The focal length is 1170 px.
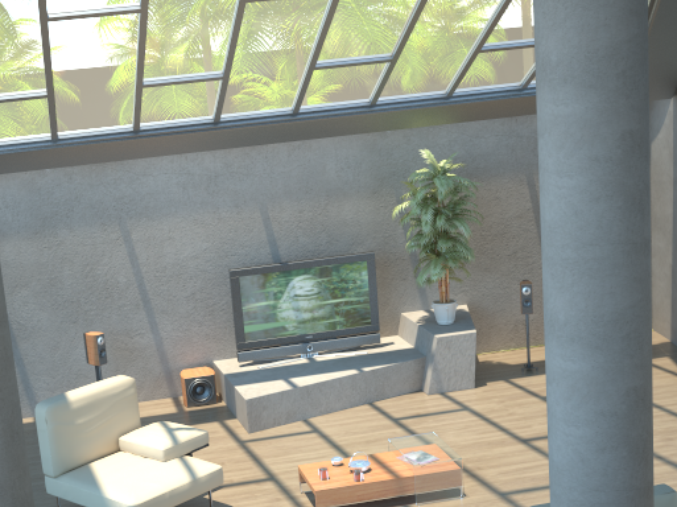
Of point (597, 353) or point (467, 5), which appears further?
point (467, 5)

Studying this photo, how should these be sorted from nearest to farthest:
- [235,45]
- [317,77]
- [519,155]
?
[235,45] < [317,77] < [519,155]

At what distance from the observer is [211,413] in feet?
39.4

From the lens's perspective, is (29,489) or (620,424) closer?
(29,489)

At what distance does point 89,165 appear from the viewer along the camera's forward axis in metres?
12.0

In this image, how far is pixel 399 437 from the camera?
9913 mm

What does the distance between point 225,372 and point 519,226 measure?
374 cm

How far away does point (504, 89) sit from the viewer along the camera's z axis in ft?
38.5

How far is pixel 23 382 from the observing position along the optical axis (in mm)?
12212

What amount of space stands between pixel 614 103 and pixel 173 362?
9060 millimetres

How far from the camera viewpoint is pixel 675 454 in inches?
398

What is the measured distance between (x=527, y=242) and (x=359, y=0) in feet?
15.6

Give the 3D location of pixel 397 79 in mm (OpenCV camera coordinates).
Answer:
(538, -1605, 11091)

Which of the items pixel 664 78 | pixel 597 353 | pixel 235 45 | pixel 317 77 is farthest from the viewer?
pixel 664 78

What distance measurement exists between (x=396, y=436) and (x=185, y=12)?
439 centimetres

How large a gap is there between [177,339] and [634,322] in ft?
28.8

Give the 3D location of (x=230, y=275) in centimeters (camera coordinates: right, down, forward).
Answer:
(-113, 23, 1222)

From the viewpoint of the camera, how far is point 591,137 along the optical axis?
416cm

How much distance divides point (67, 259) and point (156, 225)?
39.4 inches

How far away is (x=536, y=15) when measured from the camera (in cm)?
423

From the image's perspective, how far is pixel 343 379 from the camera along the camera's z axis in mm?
11807

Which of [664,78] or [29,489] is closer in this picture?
[29,489]

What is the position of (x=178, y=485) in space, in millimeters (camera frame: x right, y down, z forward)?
(-1251, 1821, 9054)
